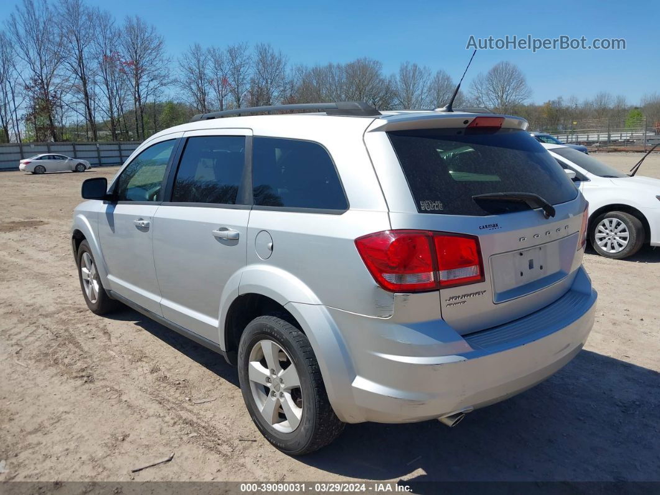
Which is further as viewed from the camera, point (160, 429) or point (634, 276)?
point (634, 276)

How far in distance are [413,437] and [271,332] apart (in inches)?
45.2

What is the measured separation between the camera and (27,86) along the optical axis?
54001 millimetres

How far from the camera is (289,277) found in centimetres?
272

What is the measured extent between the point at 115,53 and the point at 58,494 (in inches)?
2518

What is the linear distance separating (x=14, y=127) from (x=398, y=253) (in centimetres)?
6615

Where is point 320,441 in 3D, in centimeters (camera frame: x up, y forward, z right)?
(-105, 276, -5)

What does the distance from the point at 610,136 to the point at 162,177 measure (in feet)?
183

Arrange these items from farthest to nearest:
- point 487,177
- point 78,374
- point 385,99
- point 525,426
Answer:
1. point 385,99
2. point 78,374
3. point 525,426
4. point 487,177

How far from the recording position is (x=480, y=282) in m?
2.44

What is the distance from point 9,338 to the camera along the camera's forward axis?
190 inches

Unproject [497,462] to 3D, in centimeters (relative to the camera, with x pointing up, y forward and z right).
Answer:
(-122, 289, 95)

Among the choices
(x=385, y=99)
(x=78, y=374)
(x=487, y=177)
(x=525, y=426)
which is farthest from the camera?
(x=385, y=99)

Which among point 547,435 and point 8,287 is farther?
point 8,287

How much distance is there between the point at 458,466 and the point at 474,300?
3.50ft

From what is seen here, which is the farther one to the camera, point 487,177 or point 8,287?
point 8,287

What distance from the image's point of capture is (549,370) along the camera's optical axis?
275 centimetres

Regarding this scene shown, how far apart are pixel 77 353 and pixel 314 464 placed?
2.63 meters

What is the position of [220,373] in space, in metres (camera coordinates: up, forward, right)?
(-1.00, 4.07, -0.88)

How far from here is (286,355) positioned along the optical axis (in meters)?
2.89

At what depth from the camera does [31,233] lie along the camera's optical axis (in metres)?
10.5

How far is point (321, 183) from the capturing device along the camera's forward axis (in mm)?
2742

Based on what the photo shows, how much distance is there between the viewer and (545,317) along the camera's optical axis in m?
2.78
